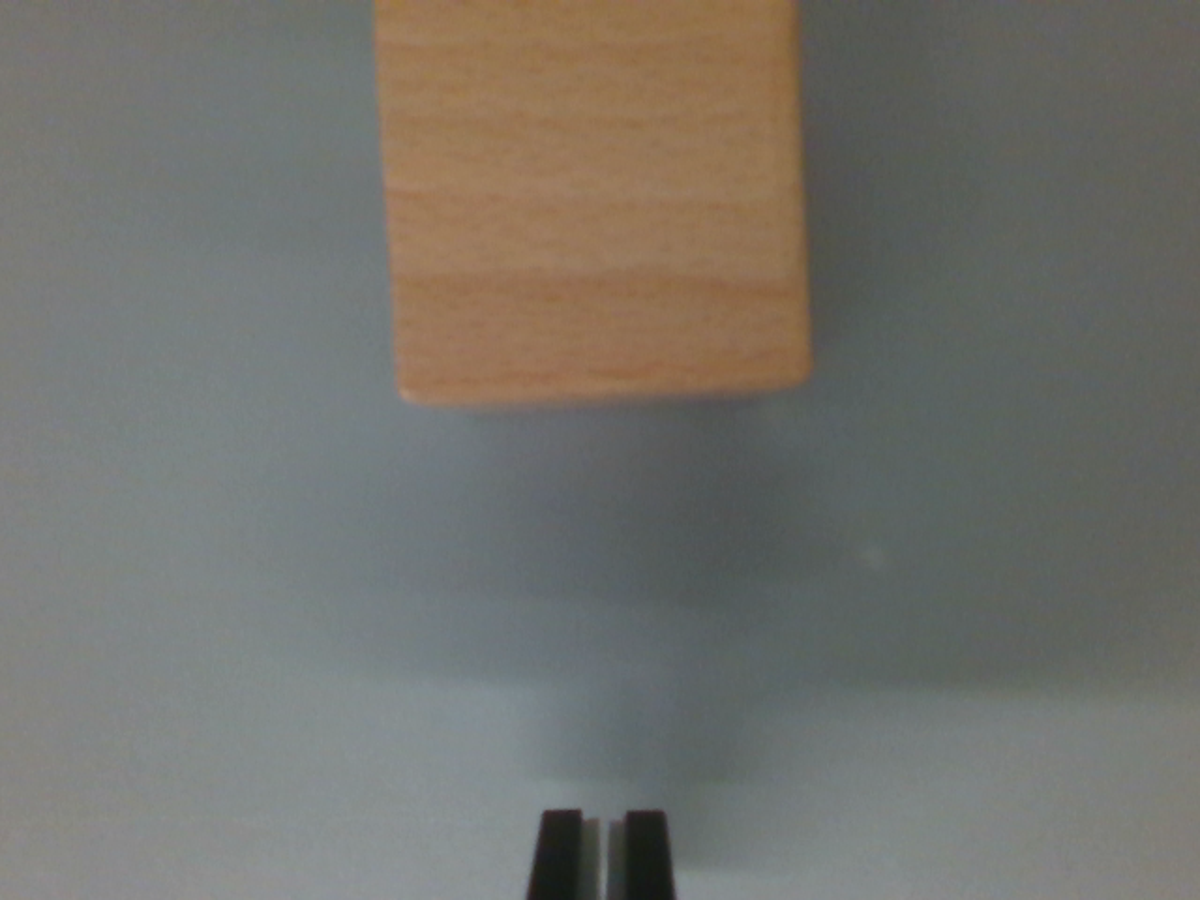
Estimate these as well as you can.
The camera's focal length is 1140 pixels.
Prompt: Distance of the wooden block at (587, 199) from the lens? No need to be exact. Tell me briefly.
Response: It's roughly 12 cm from the lens.

